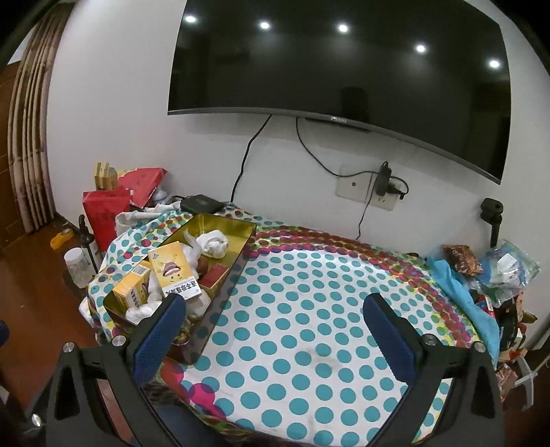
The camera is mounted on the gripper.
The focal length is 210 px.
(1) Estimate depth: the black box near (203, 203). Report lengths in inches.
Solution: 24.7
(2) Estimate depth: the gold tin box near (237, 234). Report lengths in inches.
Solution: 20.1
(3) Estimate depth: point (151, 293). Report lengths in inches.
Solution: 10.5
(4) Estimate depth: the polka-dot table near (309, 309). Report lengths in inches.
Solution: 13.7
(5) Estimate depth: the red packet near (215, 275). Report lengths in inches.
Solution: 13.8
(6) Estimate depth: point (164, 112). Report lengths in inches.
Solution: 23.4
